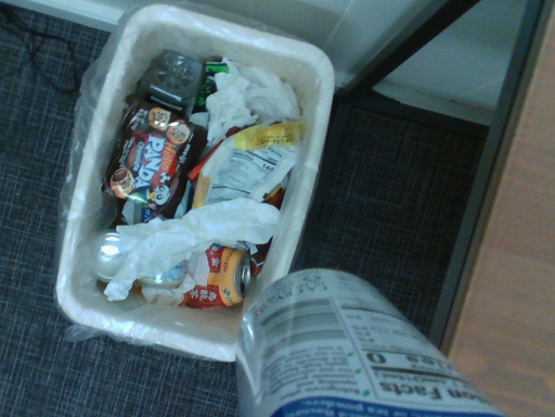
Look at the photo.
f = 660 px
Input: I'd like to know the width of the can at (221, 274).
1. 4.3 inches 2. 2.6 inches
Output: 2
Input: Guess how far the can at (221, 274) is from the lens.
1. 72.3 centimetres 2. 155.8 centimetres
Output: 1
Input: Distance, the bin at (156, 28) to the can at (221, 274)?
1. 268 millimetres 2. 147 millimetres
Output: 1
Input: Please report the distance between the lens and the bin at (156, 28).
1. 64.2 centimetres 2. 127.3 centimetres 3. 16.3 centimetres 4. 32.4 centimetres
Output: 1
